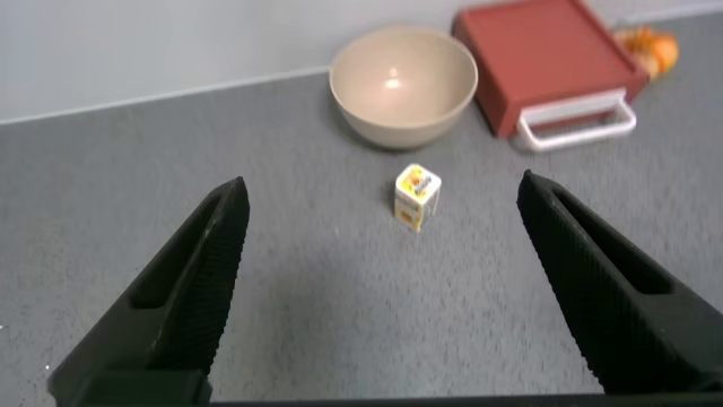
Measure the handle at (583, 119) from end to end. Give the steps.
Actual size ≈ 15.6 cm
Opposite edges: (519, 132), (631, 110)
Size in the image = √((631 - 519)² + (132 - 110)²) = 114 px
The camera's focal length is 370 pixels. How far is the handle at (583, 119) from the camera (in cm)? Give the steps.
Depth = focal length · actual size / size in the image = 370 · 15.6 / 114 = 50.6 cm
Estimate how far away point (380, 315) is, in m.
0.427
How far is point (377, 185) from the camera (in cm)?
51.8
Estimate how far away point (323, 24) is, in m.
0.580
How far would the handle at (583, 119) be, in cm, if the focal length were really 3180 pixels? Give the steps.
Depth = focal length · actual size / size in the image = 3180 · 15.6 / 114 = 435.2 cm
